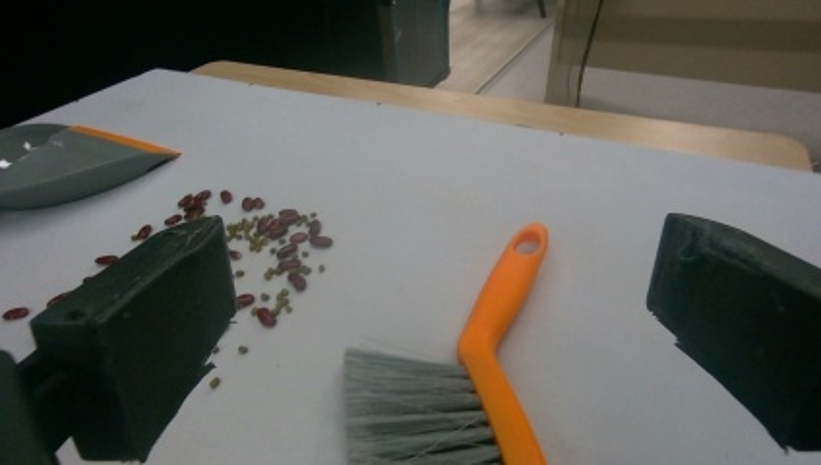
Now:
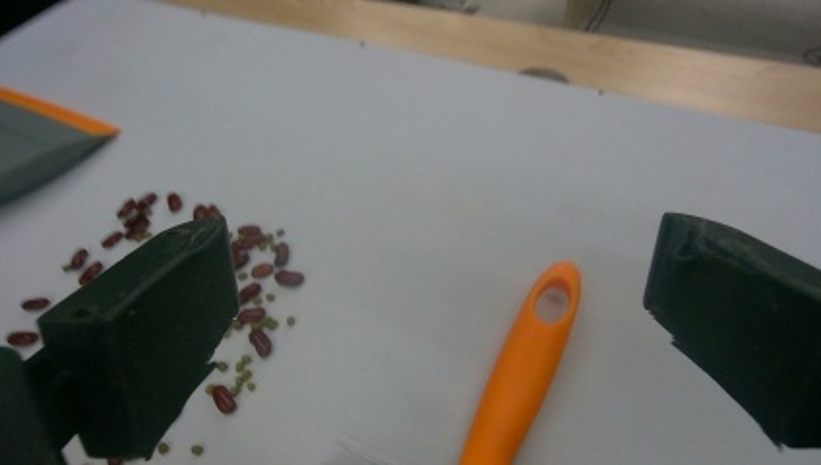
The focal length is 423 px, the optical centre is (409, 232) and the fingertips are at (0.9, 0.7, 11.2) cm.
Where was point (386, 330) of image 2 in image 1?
[398, 273]
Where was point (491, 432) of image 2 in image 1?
[482, 321]
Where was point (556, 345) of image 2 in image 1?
[531, 267]
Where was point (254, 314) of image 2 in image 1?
[292, 264]
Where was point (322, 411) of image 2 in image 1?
[346, 324]
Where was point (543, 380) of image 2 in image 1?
[522, 289]
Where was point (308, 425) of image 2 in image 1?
[335, 333]
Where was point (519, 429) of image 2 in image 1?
[505, 322]
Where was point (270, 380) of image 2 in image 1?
[303, 306]
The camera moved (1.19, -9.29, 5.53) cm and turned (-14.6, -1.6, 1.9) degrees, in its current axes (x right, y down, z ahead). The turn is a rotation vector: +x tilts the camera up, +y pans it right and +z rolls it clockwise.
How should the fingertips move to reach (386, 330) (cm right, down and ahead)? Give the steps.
Match in image 1: (398, 273)
Lens distortion: small
Corrected for the turn = (398, 273) rotated by (14.6, 1.6, -1.9) degrees = (409, 165)
Parallax in y = 165 − 330 = -165 px
Pixels from centre = 165 − 232 = -67 px
Depth = (focal length × move down − pixels from centre × move ahead) / parallax = (423 × (-9.29) − (-67) × 5.53) / (-165) = (-3929.67 − (-370.51)) / (-165) = -3559.16 / (-165) = 21.6 cm
Right of the camera = (x − centre x) × depth / focal length = (386 − 409) × 21.6 / 423 = -1.2 cm
Down from the camera = (y − centre y) × depth / focal length = (330 − 232) × 21.6 / 423 = 5.0 cm
From the fingertips = (right, down, depth) − fingertips = (-1.2, 5.0, 21.6) − (0.9, 0.7, 11.2) = (-2.1, 4.3, 10.4) cm
Between the fingers? no
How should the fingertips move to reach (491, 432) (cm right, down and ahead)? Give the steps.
Match in image 1: (482, 321)
Lens distortion: small
Corrected for the turn = (482, 321) rotated by (14.6, 1.6, -1.9) degrees = (494, 209)
Parallax in y = 209 − 432 = -223 px
Pixels from centre = 209 − 232 = -23 px
Depth = (focal length × move down − pixels from centre × move ahead) / parallax = (423 × (-9.29) − (-23) × 5.53) / (-223) = (-3929.67 − (-127.19)) / (-223) = -3802.48 / (-223) = 17.1 cm
Right of the camera = (x − centre x) × depth / focal length = (491 − 409) × 17.1 / 423 = 3.3 cm
Down from the camera = (y − centre y) × depth / focal length = (432 − 232) × 17.1 / 423 = 8.1 cm
From the fingertips = (right, down, depth) − fingertips = (3.3, 8.1, 17.1) − (0.9, 0.7, 11.2) = (2.4, 7.4, 5.9) cm
Between the fingers? no
